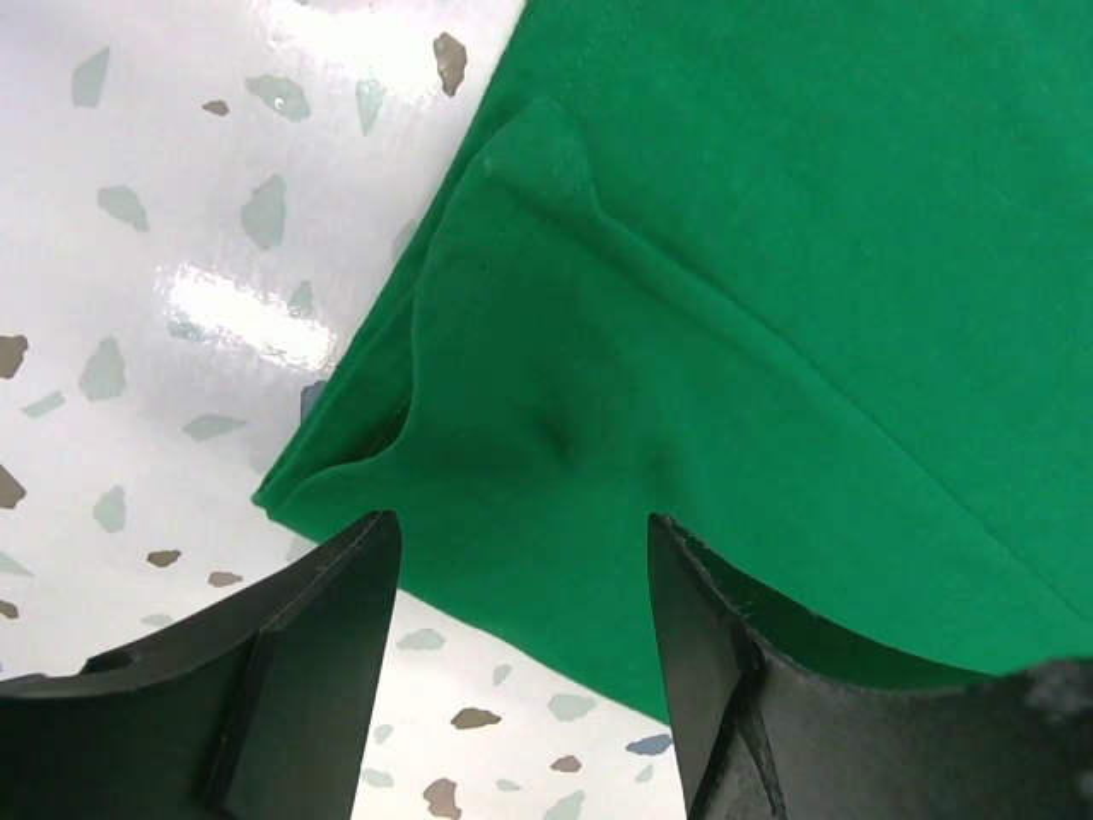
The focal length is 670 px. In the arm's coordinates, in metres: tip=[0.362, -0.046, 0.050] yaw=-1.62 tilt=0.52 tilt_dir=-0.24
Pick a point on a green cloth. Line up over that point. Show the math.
Green cloth: at (745, 269)
Where the gripper would land: (511, 462)
Gap right in the image ≈ 0.062 m
Gap up in the image ≈ 0.052 m
Image right, in the arm's axes = (cos(yaw), sin(yaw)) = (cos(-1.62), sin(-1.62)) = (-0.049, -0.999)
Image up, in the arm's axes = (-sin(yaw), cos(yaw)) = (0.999, -0.049)
Move = gap right · image right + gap up · image up = 0.062 · (-0.049, -0.999) + 0.052 · (0.999, -0.049) = (0.049, -0.064) m
Target = tip + move = (0.362, -0.046) + (0.049, -0.064) = (0.411, -0.110) m
Length of the move = √(0.049² + (-0.064)²) = 0.081 m
Lined up already (within 0.02 m)? 0.081 ≥ 0.02, so no
